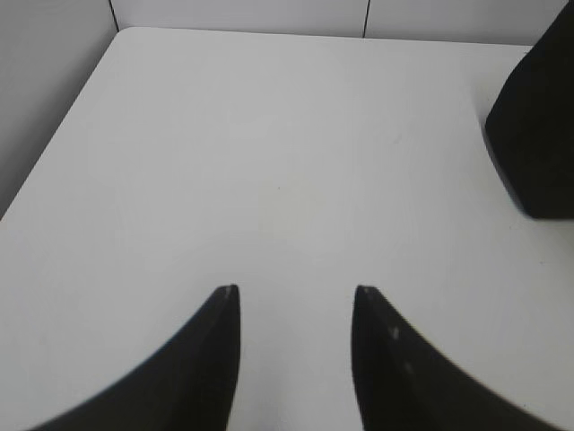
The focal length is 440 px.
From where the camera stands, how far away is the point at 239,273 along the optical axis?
33.6 cm

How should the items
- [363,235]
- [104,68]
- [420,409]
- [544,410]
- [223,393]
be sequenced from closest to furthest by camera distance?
[420,409] → [223,393] → [544,410] → [363,235] → [104,68]

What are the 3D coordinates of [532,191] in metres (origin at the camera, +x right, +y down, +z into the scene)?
(0.215, -0.008, 0.391)

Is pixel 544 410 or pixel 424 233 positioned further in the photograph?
pixel 424 233

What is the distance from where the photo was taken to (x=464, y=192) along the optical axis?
1.329 feet

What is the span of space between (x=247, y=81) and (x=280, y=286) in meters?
0.282

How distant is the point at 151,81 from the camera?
1.686 feet

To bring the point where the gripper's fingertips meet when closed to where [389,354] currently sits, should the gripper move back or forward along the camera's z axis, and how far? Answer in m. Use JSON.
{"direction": "back", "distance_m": 0.037}

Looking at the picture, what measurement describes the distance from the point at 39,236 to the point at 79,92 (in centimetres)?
25.2

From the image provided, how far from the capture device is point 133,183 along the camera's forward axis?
39.7 cm

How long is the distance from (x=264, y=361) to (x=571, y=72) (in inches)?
12.43

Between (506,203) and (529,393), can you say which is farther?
(506,203)

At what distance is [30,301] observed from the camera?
312 millimetres

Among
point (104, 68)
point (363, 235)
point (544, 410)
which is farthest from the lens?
point (104, 68)

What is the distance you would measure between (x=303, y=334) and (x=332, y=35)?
1.480 feet

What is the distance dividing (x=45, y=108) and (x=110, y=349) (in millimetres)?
294

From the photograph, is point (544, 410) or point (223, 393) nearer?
point (223, 393)

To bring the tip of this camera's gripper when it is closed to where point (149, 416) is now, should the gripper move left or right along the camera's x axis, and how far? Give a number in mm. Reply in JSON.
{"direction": "left", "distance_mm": 22}

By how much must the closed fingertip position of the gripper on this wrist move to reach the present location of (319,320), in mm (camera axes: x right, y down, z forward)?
(21, 53, 193)

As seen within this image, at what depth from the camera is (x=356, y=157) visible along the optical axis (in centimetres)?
43.3

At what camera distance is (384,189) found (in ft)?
1.325

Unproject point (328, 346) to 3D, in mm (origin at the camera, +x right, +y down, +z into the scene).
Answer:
(28, 99, 301)

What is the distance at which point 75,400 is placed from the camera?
0.874 ft

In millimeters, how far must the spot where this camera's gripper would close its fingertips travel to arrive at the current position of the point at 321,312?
204

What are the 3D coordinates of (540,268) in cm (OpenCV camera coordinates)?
(20.0, 5.3, 35.1)

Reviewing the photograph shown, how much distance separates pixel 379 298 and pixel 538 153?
1.123 feet

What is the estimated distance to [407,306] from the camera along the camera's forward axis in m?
0.324
